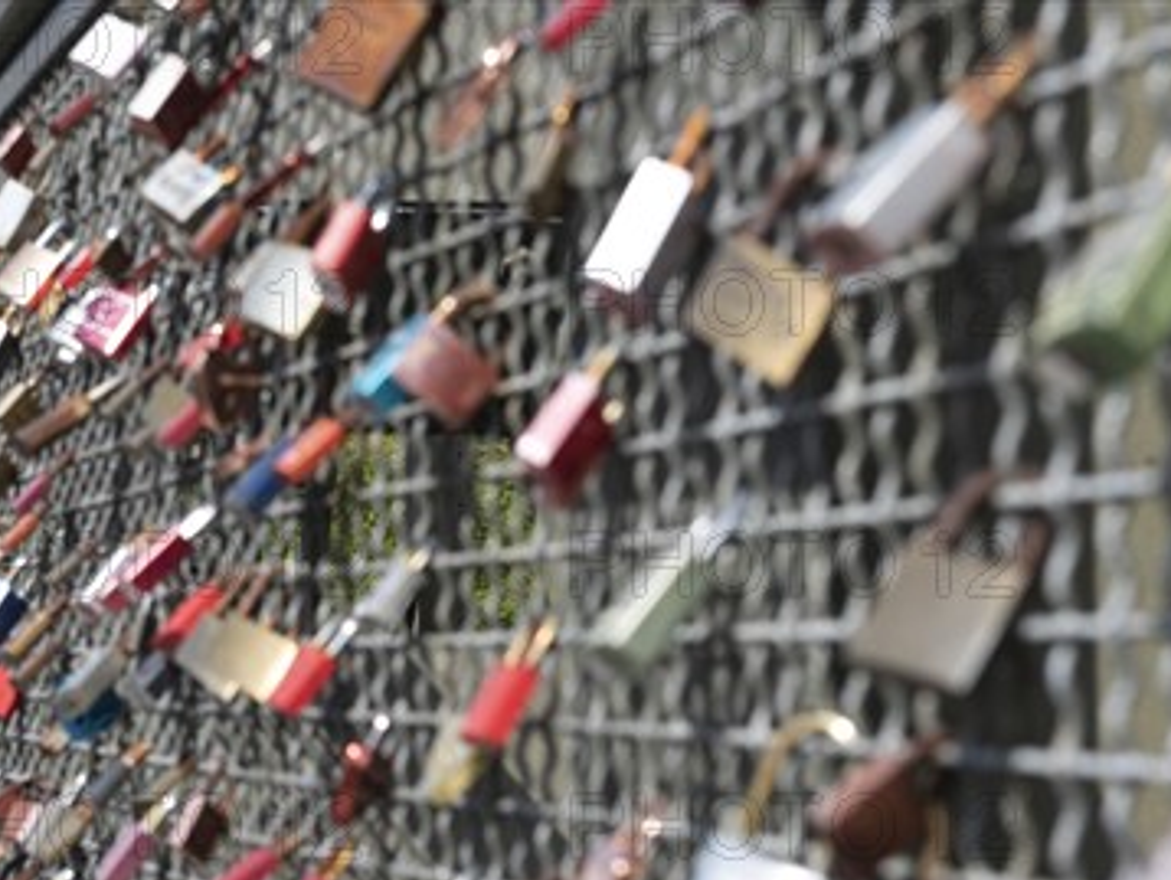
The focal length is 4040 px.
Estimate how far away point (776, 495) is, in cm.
119.7
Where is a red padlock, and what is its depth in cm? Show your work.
Pixel: (570, 433)
Opposite edges: (544, 498), (610, 351)
Apparent span = sqrt((610 - 544)**2 + (498 - 351)**2) = 161 px
Physical span ~ 5.1 cm
Distance = focal length * physical span / apparent span = 4040 * 5.1 / 161 = 128.0 cm
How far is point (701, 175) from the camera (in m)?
1.239
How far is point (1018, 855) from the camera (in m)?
1.112
